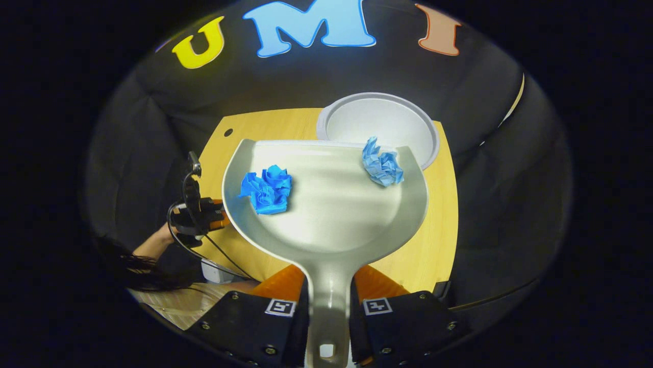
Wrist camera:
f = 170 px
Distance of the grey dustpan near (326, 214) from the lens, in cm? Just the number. 15.9
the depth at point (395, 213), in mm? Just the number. 158
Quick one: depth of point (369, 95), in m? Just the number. 0.306
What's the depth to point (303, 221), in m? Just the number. 0.156
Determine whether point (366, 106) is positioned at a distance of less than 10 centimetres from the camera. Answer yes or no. No.
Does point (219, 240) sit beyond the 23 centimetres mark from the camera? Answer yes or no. Yes.
